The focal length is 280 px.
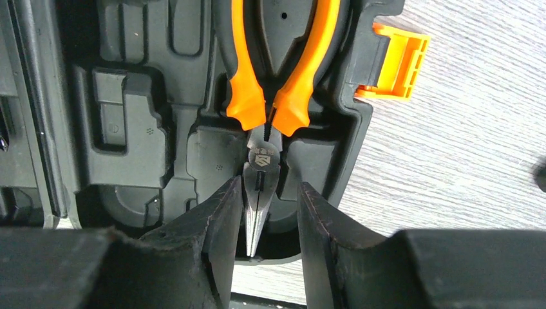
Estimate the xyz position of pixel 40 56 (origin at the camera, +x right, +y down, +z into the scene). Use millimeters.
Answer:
(-98, -42, 116)

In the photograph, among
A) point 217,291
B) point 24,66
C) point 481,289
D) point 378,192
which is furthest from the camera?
point 378,192

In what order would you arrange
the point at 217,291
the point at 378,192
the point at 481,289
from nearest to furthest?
1. the point at 481,289
2. the point at 217,291
3. the point at 378,192

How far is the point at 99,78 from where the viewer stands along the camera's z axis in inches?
5.16

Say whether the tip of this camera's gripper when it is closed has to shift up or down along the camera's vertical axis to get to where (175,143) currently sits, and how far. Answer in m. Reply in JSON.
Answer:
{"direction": "up", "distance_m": 0.024}

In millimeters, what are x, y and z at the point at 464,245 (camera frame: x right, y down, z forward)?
(23, 11, 33)

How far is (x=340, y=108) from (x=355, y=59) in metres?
0.023

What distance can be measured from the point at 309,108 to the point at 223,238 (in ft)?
0.306

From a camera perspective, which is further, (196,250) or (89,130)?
(89,130)

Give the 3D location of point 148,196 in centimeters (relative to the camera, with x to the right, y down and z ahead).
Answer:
(-8.1, 2.6, 17.7)

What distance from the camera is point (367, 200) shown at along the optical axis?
202mm

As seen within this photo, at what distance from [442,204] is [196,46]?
20.4cm

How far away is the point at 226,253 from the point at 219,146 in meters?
0.063

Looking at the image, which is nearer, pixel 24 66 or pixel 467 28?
pixel 24 66

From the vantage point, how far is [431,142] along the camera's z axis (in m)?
0.187

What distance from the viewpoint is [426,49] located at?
16.2 cm

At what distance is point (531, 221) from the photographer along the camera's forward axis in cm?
22.7

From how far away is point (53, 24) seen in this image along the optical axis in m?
0.112

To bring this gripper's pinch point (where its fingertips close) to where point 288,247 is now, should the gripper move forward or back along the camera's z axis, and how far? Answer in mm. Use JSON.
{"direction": "forward", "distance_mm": 29}

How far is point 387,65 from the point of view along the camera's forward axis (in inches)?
6.26

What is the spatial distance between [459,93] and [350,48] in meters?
0.097

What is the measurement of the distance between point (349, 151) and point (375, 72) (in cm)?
4.1

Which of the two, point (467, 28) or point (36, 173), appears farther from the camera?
point (467, 28)

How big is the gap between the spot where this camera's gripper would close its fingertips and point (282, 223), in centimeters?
5.2

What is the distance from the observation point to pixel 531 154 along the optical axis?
0.653 ft

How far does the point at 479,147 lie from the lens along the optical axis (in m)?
0.193

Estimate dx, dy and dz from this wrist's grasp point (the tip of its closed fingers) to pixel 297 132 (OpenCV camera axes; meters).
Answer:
(0.015, -0.029, 0.003)
